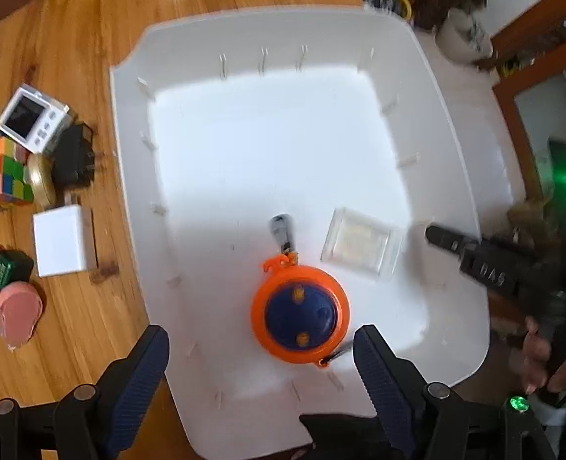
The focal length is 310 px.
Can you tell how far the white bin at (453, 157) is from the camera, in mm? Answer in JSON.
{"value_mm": 209}
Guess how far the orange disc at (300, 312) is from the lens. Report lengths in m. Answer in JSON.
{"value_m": 0.208}
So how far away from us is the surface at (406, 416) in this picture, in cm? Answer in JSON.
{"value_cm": 6.6}
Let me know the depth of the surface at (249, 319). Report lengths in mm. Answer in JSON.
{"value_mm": 252}
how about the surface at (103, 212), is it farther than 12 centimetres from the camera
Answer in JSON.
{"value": true}
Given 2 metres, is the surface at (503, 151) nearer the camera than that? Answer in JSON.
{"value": true}
